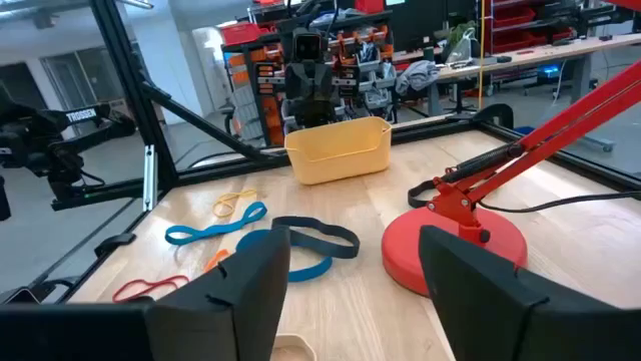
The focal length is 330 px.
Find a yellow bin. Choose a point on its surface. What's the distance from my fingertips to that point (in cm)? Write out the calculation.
Where the fingertips would meet: at (353, 237), depth ~ 10.9 cm
Yellow bin: at (333, 141), depth ~ 69.8 cm
Forward = object depth - fingertip depth = 69.8 - 10.9 = 58.9 cm
Right of the fingertips ~ 1.3 cm
Down from the fingertips ~ -10.4 cm
Total distance = sqrt(forward**2 + right**2 + down**2) = sqrt(58.9**2 + 1.3**2 + (-10.4)**2) = 59.8 cm
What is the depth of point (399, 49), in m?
3.229
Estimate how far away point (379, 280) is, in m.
0.344
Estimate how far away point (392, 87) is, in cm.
219.9
